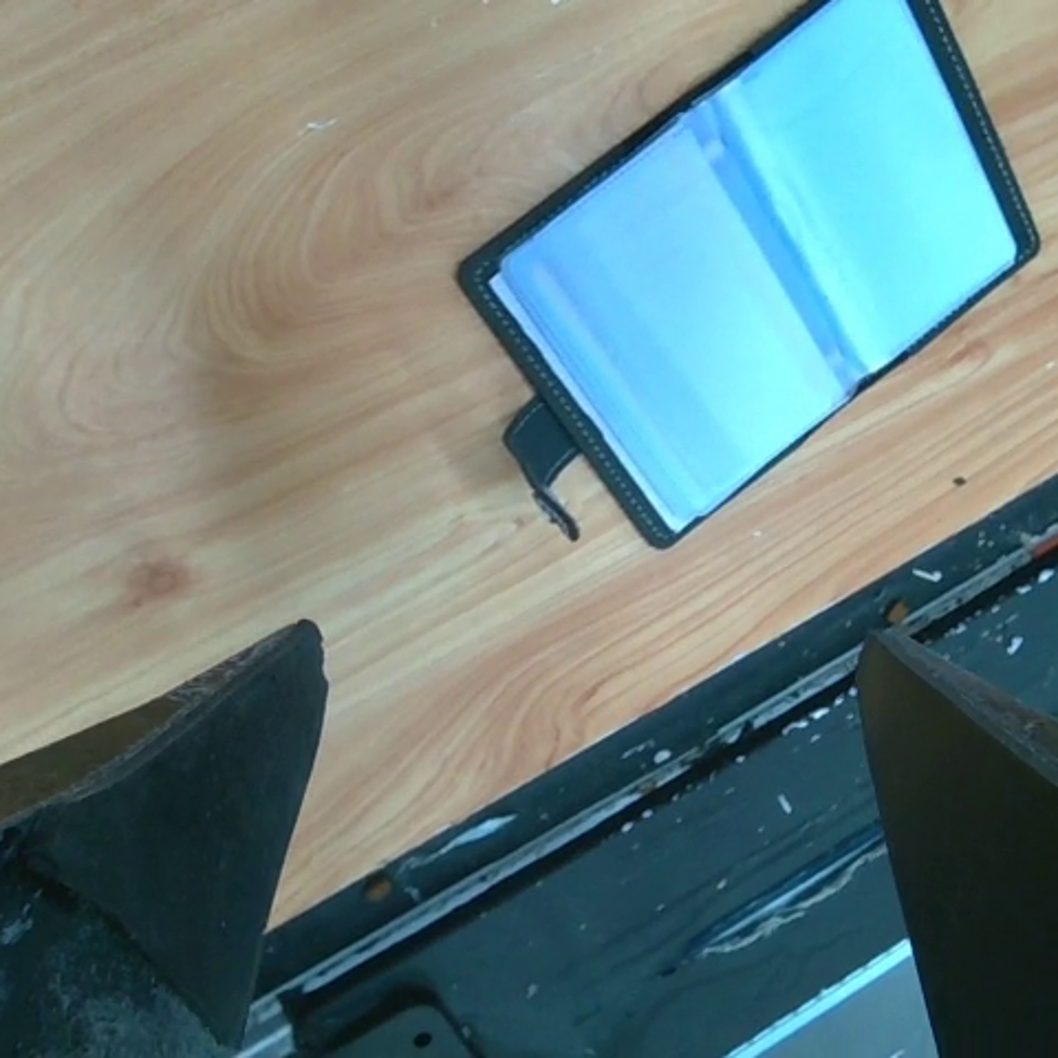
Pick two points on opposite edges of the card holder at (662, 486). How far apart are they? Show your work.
True size ≈ 17.4 cm
Opposite edges: (508, 446), (977, 95)
Size in the image = √((977 − 508)² + (446 − 95)²) = 586 px
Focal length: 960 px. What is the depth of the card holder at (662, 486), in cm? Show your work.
Distance = focal length × true size / size in the image = 960 × 17.4 / 586 = 28.5 cm
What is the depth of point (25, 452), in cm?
23.7
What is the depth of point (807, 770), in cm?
34.3
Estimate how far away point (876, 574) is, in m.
0.327
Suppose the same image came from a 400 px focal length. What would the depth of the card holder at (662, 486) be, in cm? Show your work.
Distance = focal length × true size / size in the image = 400 × 17.4 / 586 = 11.9 cm
